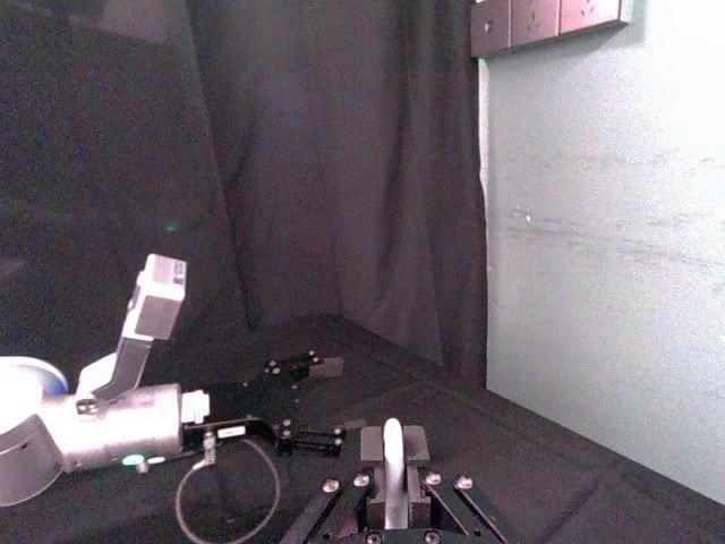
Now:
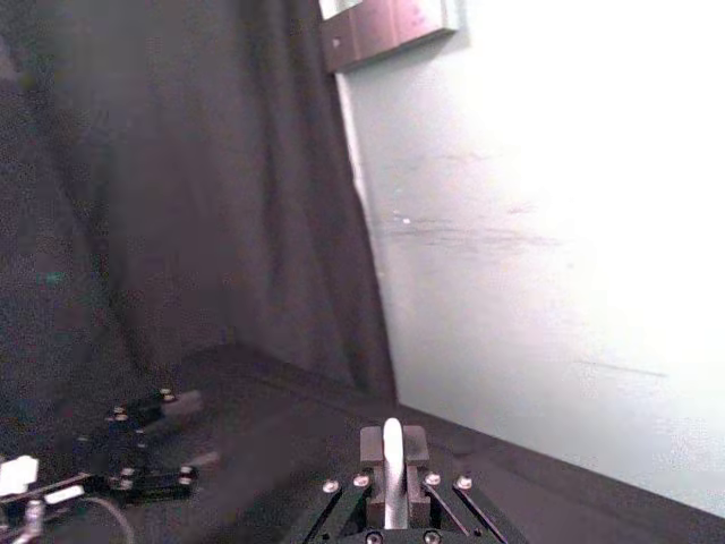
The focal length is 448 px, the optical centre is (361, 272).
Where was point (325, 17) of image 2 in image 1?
[480, 0]
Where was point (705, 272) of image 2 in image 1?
out of view
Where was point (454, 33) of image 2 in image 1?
[626, 26]
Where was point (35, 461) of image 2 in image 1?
[207, 397]
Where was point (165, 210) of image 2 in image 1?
[296, 178]
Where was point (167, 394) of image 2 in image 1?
[314, 357]
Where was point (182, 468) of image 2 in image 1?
[336, 429]
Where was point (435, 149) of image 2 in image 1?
[577, 147]
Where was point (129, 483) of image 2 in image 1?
[289, 433]
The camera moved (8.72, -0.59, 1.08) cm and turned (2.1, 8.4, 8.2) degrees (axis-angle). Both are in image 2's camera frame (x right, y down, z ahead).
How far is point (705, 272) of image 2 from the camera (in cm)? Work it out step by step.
Match in image 1: out of view, so can't triangulate
Estimated depth ≈ 56.3 cm
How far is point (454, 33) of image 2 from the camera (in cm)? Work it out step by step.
Match in image 1: (626, 26)
Lens distortion: small
Corrected for the turn = (626, 26) rotated by (-2.1, -8.4, -8.2) degrees = (508, 34)
Disparity in x = 508 − 454 = 54 px
Pixels from centre = 508 − 361 = 147 px
Depth = (focal length × move right − pixels from centre × move ahead) / disparity = (448 × 8.72 − 147 × 1.08) / 54 = (3906.56 − 158.76) / 54 = 3747.8 / 54 = 69.4 cm
